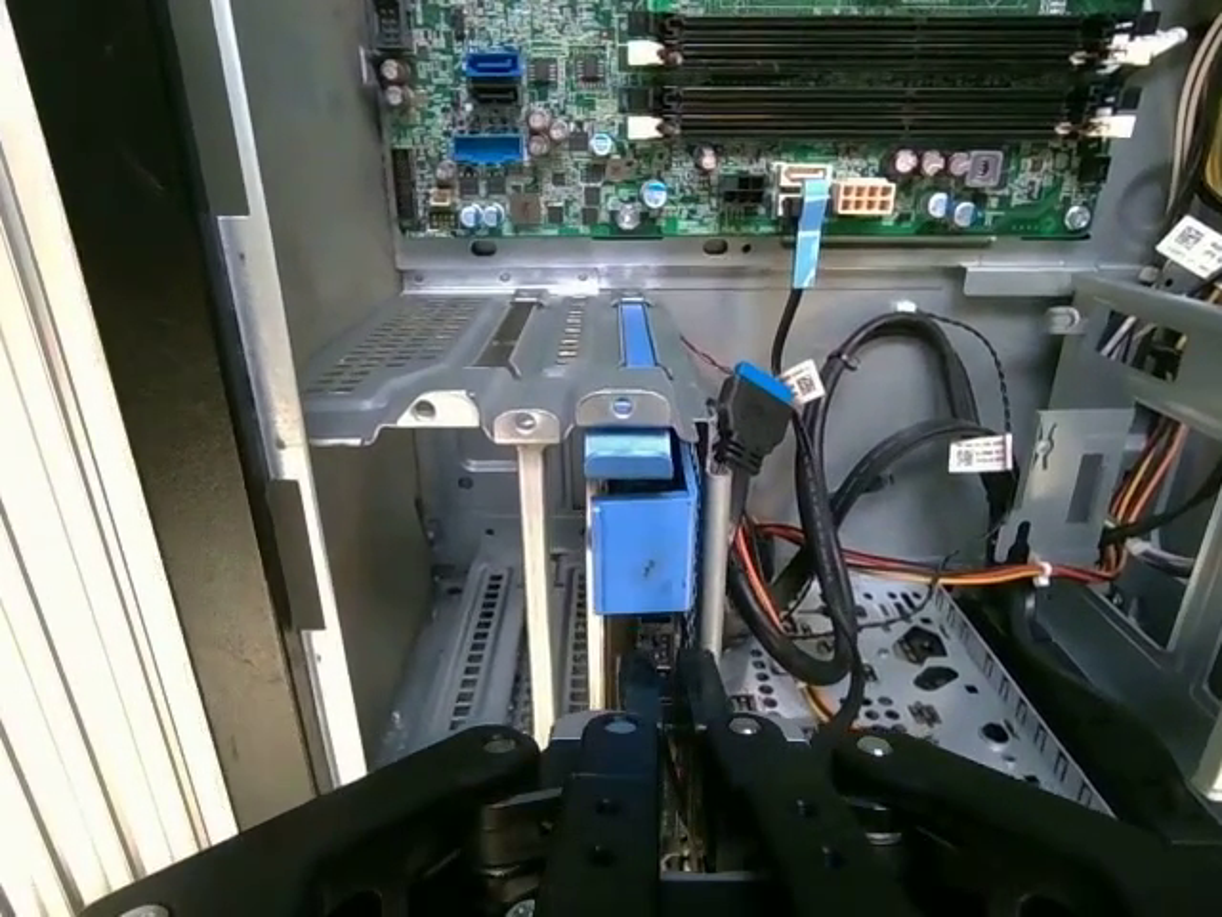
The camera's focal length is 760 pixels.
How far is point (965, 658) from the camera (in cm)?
28.9
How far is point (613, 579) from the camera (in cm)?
15.4
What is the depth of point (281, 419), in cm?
13.0
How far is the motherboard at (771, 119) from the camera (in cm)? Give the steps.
Actual span ≈ 24.0 cm
Endpoints: (382, 119), (1131, 119)
Span in the image = 1131 - 382 = 749 px
Depth = focal length × actual span / span in the image = 760 × 24.0 / 749 = 24.4 cm
